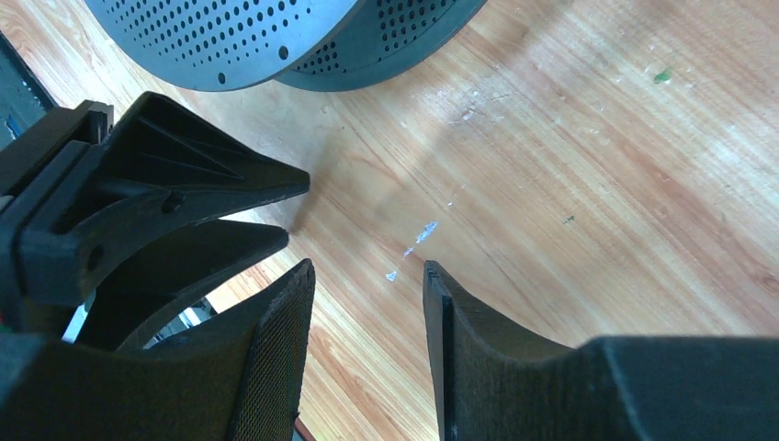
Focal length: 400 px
The perforated spool located at <215, 45>: nearer than 190 mm to the end effector's fingertips? yes
